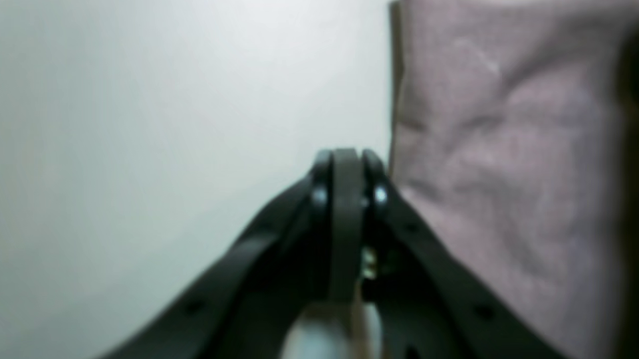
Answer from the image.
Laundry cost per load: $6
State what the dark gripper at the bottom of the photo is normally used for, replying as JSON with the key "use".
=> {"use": "grasping and holding objects"}
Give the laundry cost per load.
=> $6 per load
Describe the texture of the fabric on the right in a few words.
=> Soft-looking, with wrinkles and creases
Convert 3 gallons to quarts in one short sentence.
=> 3 gallons is equal to 12 quarts.
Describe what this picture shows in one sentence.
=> A blurry close-up shows a dark gripper in front of a plain pale surface, with wrinkled grayish-mauve cloth on the right.
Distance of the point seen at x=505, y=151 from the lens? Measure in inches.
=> 5.0
